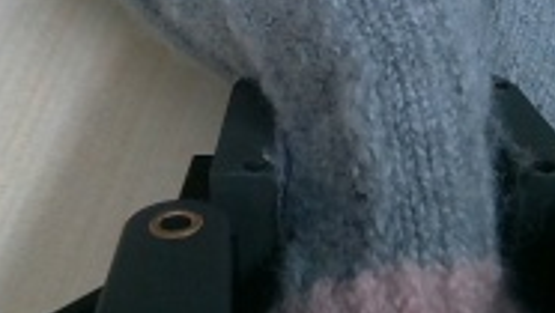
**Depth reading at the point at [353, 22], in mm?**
79

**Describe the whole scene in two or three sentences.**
A soft, fuzzy grey knitted item is held between the dark jaws of a gripper, with a band of pink knit at the bottom of the view. More of the grey knit spreads out along the top. Behind it is a pale, beige surface, and the picture is slightly blurry.

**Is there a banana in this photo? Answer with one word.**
No

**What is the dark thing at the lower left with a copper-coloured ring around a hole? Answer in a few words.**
Part of the gripper

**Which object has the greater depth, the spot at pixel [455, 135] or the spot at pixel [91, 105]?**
spot at pixel [91, 105]

